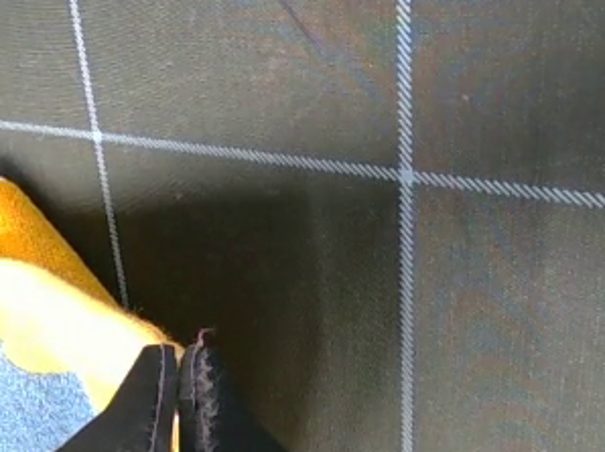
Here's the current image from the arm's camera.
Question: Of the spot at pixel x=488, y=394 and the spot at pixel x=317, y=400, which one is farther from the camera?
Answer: The spot at pixel x=317, y=400 lies farther out.

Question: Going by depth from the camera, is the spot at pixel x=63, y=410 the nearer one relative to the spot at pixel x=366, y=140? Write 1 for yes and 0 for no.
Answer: 0

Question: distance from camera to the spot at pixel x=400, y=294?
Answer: It's about 20.1cm away.

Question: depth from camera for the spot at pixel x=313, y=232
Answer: The camera is 20.9cm from the spot at pixel x=313, y=232.

